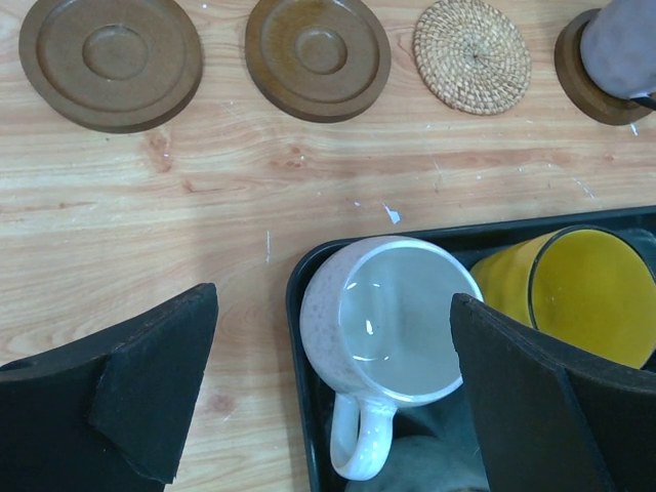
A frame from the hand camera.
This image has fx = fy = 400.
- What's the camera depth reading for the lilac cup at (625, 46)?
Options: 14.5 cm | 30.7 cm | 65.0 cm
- 30.7 cm
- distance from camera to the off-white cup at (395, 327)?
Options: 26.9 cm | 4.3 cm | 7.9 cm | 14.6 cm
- 26.9 cm
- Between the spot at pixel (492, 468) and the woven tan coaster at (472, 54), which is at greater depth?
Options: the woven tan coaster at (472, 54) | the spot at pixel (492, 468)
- the woven tan coaster at (472, 54)
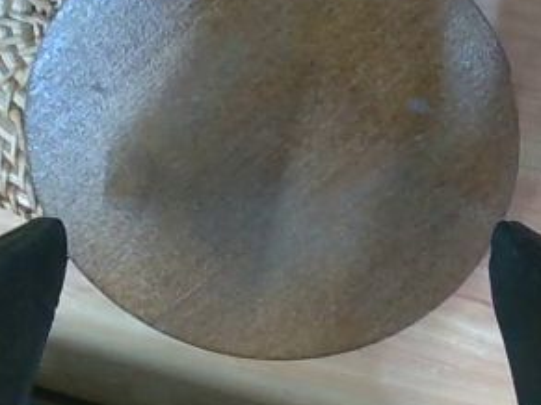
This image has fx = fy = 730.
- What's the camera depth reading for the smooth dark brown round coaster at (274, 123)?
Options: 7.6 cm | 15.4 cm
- 15.4 cm
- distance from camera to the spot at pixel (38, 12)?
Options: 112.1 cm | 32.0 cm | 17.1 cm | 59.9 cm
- 17.1 cm
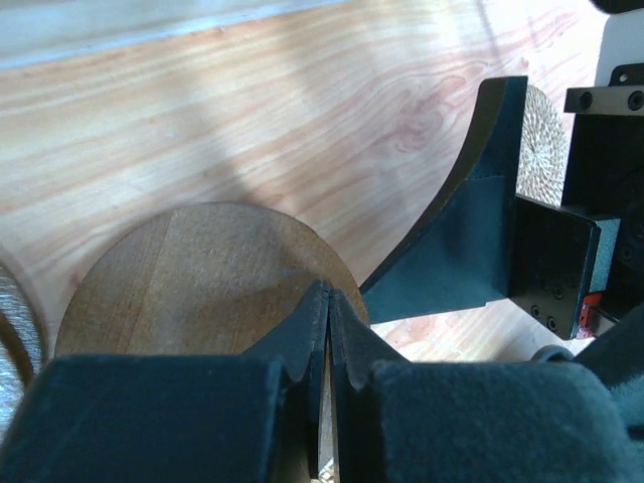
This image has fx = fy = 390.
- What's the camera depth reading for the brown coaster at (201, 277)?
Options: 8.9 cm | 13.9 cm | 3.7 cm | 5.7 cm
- 13.9 cm
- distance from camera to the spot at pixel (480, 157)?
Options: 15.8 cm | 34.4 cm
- 15.8 cm
